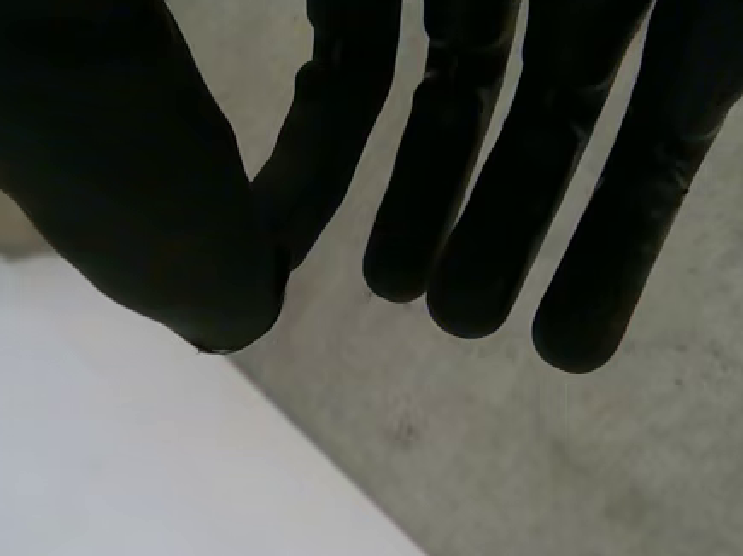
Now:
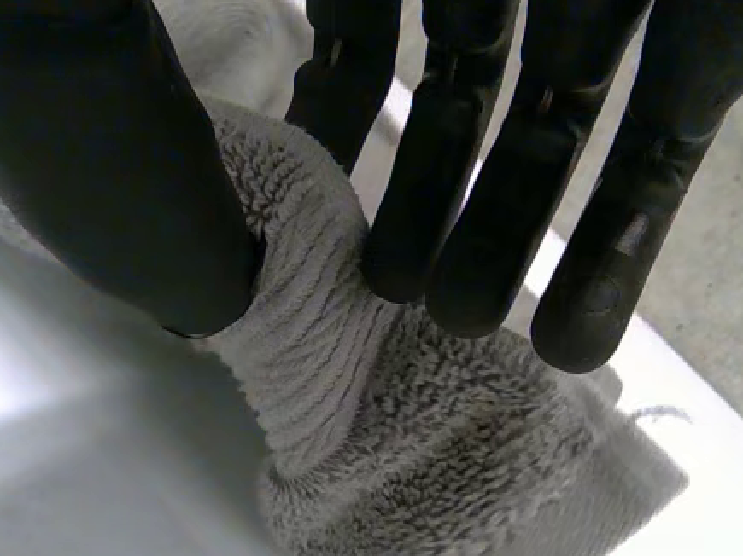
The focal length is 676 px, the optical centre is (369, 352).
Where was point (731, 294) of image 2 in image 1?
out of view
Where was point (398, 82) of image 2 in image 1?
[243, 375]
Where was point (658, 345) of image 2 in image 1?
out of view
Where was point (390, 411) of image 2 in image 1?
out of view
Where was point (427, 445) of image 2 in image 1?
out of view
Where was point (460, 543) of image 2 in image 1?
out of view
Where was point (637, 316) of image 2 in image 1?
out of view
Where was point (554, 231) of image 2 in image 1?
[393, 521]
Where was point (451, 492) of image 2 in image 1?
out of view
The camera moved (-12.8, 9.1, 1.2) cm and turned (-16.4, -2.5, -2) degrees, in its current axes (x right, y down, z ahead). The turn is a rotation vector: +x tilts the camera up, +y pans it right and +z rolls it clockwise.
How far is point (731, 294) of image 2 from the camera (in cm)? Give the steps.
In image 1: out of view, so can't triangulate
Estimated depth ≈ 58.8 cm
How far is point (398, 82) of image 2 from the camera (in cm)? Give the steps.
In image 1: (243, 375)
Lens distortion: small
Corrected for the turn = (243, 375) rotated by (16.4, 2.5, 2) degrees = (273, 174)
Shift in x = 273 − 398 = -125 px
Pixels from centre = 273 − 369 = -96 px
Depth = (focal length × move right − pixels from centre × move ahead) ÷ shift = (676 × (-12.8) − (-96) × 1.2) ÷ (-125) = (-8652.8 − (-115.2)) ÷ (-125) = -8537.6 ÷ (-125) = 68.3 cm
